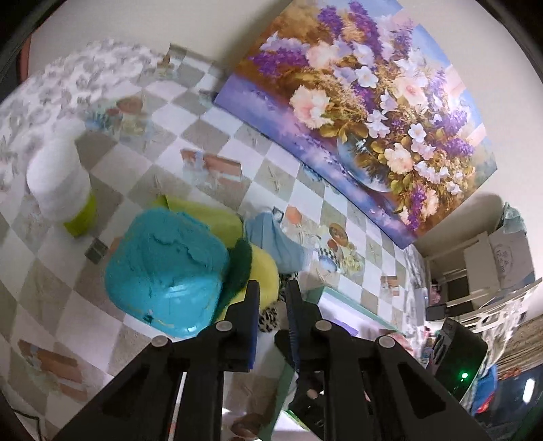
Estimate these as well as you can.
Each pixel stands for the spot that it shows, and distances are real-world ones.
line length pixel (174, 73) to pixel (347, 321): 56.8cm.
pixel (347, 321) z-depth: 30.4cm.
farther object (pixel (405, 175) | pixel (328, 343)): Pixel (405, 175).
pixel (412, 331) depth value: 42.7cm.
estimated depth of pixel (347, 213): 40.5cm.
